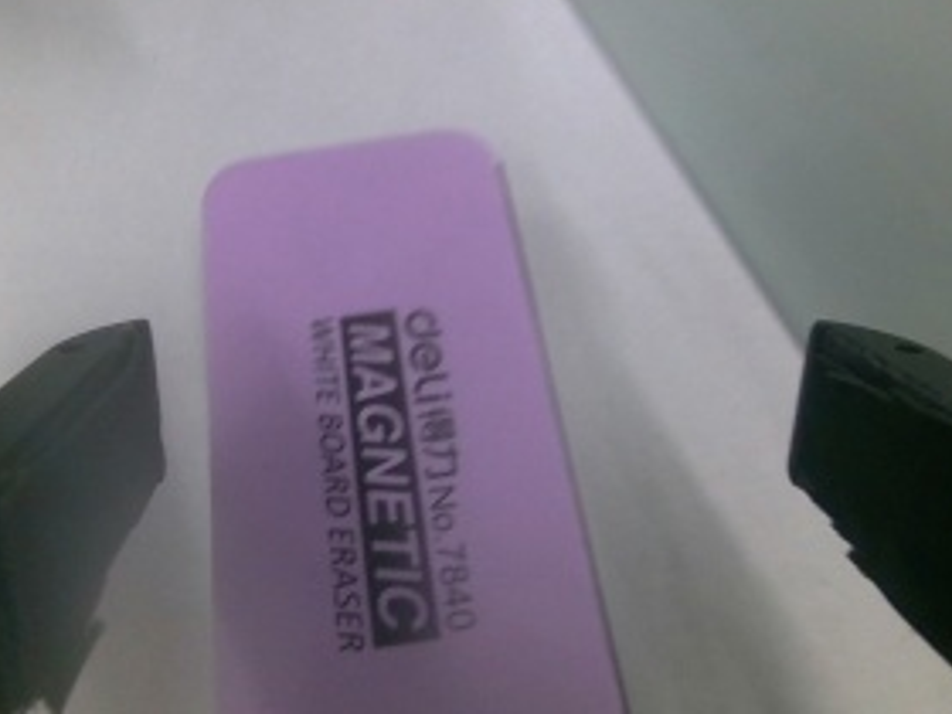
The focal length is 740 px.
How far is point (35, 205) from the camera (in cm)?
15.9
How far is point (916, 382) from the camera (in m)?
0.08
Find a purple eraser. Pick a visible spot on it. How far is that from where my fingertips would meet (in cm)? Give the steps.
Where the fingertips would meet: at (468, 362), depth ~ 11.2 cm
Purple eraser: at (409, 603), depth ~ 9.5 cm
Forward = object depth - fingertip depth = 9.5 - 11.2 = -1.7 cm
Right of the fingertips ~ -0.9 cm
Down from the fingertips ~ 3.0 cm
Straight-line distance = sqrt(forward**2 + right**2 + down**2) = sqrt((-1.7)**2 + (-0.9)**2 + 3.0**2) = 3.6 cm
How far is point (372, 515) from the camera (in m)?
0.10
